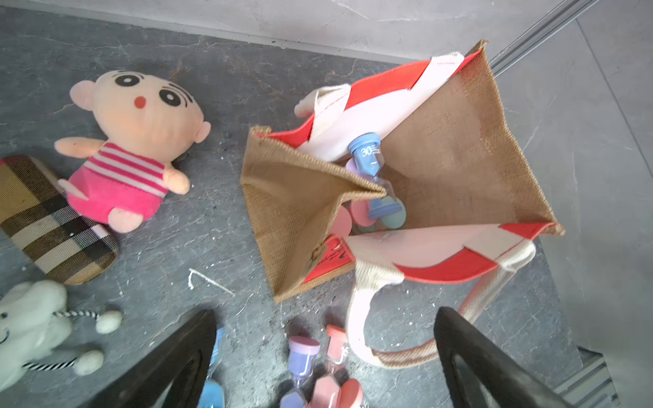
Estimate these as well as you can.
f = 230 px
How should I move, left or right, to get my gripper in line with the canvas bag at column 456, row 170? right
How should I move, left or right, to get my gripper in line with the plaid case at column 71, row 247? left
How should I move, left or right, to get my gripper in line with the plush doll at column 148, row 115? left
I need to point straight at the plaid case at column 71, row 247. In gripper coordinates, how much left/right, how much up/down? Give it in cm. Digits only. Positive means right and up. [-28, -7]
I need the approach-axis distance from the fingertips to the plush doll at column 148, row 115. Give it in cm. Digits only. 21
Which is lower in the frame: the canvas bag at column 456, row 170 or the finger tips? the finger tips
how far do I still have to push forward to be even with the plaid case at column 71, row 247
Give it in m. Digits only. 0.14
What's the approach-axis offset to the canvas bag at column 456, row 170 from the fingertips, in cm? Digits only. 20
